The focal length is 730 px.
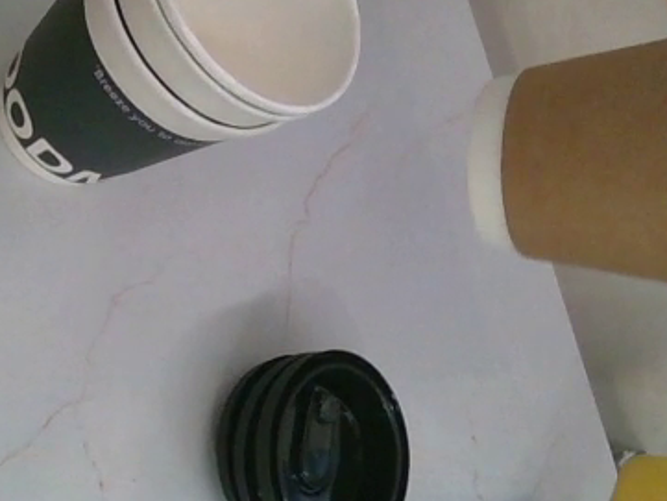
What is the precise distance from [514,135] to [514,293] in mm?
342

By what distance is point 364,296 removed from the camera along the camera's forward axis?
0.44 m

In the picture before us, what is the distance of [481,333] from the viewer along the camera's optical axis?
52.3 cm

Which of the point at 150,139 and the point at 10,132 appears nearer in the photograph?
the point at 150,139

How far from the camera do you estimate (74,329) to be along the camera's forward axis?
29.1 centimetres

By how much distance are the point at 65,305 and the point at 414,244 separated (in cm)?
25.5

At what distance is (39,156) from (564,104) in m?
0.19

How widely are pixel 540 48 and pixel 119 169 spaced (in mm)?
496

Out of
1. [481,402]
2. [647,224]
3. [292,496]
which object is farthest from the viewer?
[481,402]

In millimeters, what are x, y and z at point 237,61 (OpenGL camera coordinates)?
(-29, 57, -218)

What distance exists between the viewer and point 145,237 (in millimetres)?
326

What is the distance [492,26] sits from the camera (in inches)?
27.02

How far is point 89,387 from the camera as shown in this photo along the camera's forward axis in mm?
291

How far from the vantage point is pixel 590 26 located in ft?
2.09

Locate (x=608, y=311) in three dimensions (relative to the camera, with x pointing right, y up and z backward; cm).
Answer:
(24.0, -5.3, -67.9)

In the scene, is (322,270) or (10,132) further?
(322,270)

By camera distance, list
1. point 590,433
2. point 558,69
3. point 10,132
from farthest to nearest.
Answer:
point 590,433
point 10,132
point 558,69

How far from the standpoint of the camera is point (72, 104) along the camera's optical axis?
23.9cm

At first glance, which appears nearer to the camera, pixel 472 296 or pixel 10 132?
pixel 10 132

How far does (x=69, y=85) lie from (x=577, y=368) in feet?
1.64

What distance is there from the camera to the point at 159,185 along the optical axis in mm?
338

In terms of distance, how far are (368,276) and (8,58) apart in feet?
0.78

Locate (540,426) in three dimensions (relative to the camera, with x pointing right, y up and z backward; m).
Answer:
(0.148, -0.127, -0.555)
